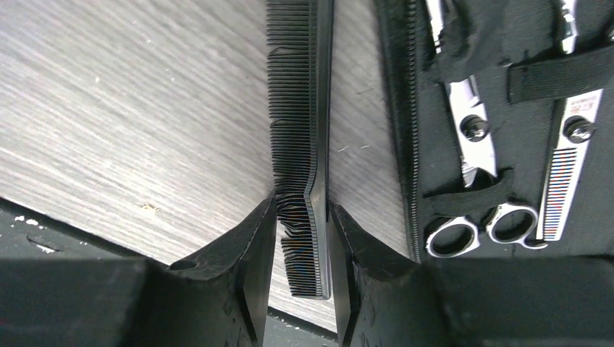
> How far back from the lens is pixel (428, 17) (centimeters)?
Roughly 9.4 cm.
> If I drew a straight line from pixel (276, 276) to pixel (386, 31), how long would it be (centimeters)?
Roughly 14.4 cm.
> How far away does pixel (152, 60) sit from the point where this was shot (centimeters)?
Roughly 10.8 cm.
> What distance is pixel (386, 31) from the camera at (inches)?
Roughly 3.9 in.
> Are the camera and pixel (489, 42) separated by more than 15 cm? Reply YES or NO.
NO.
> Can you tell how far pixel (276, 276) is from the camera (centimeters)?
Roughly 18.6 cm.
